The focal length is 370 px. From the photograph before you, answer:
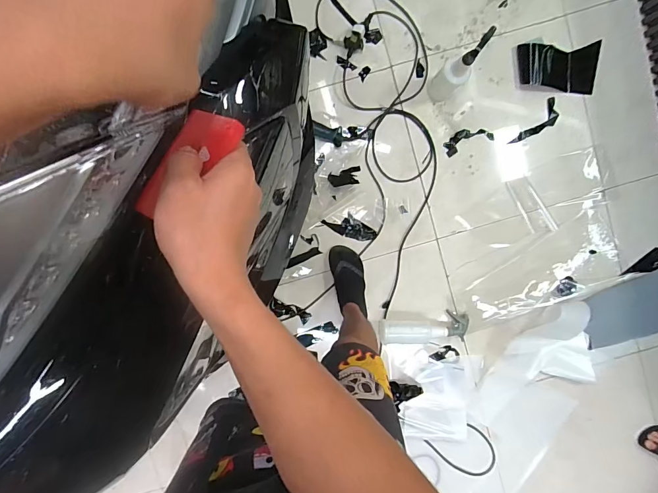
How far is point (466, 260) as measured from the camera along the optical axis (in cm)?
129.2

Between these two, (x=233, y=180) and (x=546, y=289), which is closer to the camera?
(x=233, y=180)

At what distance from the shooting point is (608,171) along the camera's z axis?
1238 mm

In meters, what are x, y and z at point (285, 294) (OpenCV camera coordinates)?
(-0.154, 0.168, 1.295)

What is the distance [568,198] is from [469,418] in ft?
2.908

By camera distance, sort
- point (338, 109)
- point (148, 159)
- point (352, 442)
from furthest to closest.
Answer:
point (338, 109)
point (148, 159)
point (352, 442)

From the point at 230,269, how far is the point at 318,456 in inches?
5.43

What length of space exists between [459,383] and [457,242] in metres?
0.497

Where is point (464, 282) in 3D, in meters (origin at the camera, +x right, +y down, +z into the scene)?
(0.474, 0.126, 1.295)

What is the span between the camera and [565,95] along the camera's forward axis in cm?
126.8

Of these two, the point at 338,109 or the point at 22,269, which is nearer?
the point at 22,269

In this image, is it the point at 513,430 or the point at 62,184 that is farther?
the point at 513,430

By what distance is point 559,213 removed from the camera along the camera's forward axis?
1422mm

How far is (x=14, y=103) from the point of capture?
0.134 m

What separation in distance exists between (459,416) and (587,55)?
1317 millimetres

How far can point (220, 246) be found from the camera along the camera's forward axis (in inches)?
10.11

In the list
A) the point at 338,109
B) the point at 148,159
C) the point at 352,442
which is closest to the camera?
the point at 352,442

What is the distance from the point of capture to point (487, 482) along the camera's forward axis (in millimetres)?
1340

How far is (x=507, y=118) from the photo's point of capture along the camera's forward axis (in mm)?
1249

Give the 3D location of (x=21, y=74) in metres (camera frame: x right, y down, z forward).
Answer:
(-0.111, -0.062, 0.132)

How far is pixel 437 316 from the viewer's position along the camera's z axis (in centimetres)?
127.3

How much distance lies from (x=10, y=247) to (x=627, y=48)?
1.691m

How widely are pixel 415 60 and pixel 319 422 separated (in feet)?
4.098
